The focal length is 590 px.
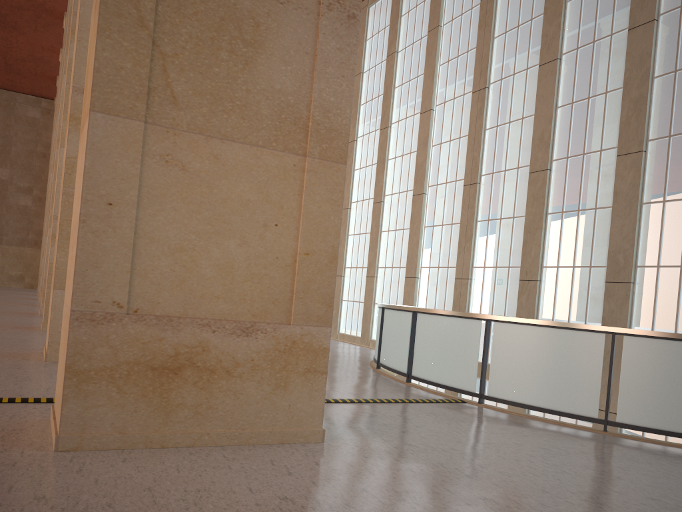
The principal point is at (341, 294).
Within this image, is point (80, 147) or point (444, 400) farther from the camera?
point (444, 400)

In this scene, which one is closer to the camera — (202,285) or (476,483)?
(476,483)

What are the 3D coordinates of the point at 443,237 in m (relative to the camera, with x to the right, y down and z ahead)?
(4.05, -2.27, 23.21)

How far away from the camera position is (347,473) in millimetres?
6216

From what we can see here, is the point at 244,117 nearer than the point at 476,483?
No

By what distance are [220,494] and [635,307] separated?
13705mm

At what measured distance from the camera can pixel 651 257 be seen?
1530 centimetres

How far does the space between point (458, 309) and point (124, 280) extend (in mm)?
16887

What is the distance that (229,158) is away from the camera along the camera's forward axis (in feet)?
22.3

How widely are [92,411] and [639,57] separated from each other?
1635cm

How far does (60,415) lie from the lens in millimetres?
6060

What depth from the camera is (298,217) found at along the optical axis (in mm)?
7228

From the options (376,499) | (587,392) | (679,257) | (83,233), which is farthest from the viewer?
(679,257)

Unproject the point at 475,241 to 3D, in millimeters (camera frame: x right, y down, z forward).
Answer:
(4890, -1930, 21475)

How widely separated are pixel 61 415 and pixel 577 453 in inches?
259

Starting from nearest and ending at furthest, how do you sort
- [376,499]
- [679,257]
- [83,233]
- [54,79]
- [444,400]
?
[376,499] → [83,233] → [444,400] → [679,257] → [54,79]

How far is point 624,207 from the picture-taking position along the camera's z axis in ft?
52.4

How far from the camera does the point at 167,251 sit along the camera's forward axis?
652 cm

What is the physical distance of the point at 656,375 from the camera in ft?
31.2

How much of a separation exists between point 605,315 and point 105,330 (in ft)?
45.8

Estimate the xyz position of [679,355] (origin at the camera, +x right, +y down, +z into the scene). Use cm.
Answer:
(537, 96, 936)

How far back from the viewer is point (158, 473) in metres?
5.65

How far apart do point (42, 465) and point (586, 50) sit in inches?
718
